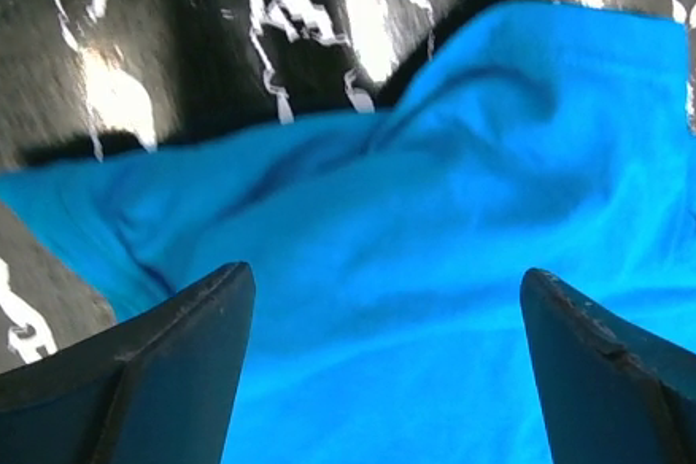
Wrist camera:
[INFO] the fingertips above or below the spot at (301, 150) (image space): Below.
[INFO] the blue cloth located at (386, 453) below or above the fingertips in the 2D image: Below.
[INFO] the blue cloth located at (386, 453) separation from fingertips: 14cm.
